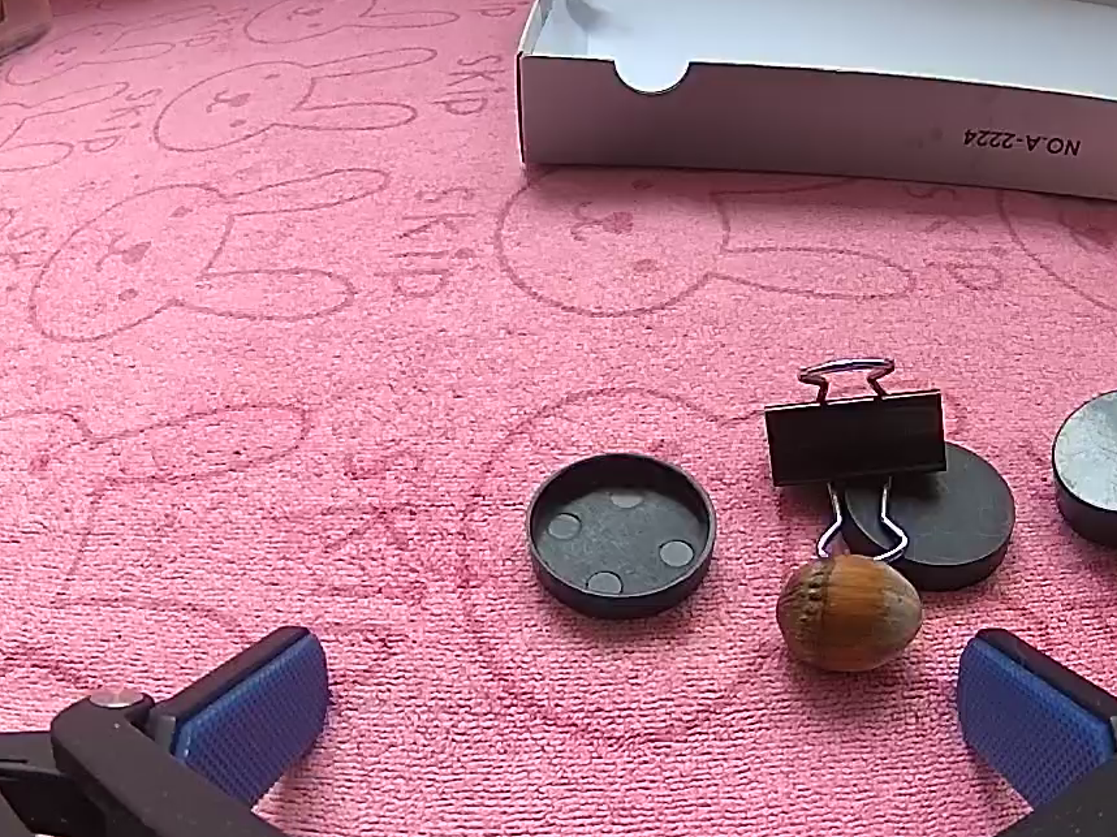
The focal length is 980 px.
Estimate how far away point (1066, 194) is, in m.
0.28
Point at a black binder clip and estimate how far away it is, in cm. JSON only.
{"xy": [857, 440], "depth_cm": 17.7}
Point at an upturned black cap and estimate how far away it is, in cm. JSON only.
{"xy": [619, 534], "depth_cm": 17.3}
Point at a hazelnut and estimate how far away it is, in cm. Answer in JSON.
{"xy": [848, 612], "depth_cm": 14.8}
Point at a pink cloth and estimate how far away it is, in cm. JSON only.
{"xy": [160, 264], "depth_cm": 24.8}
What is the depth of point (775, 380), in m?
0.21
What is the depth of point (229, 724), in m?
0.11
